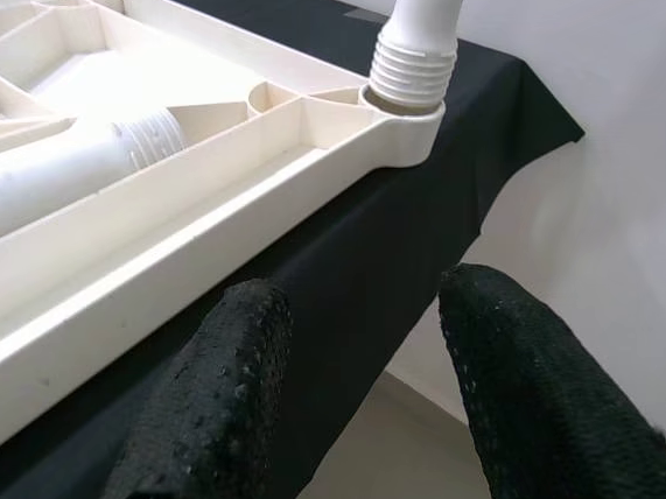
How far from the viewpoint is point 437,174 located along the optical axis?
1.008 feet

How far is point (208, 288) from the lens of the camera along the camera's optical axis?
0.19 m

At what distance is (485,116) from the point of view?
0.38m

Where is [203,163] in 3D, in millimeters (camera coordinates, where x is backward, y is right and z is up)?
(-222, -61, 40)

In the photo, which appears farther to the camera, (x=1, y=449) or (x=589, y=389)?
(x=1, y=449)

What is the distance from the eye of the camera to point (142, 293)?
158 millimetres

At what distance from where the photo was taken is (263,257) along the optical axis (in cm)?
20.8

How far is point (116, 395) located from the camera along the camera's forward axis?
15.2cm

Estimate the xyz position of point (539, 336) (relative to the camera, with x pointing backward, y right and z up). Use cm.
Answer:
(-7.0, 3.0, -1.3)

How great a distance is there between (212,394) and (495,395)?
43 mm

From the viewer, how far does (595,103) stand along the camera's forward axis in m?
0.46

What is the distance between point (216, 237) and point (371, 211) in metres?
0.10

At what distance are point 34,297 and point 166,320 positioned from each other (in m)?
0.05

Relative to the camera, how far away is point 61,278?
184 millimetres

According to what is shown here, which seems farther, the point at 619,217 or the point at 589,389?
the point at 619,217

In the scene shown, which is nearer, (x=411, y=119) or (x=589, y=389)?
(x=589, y=389)
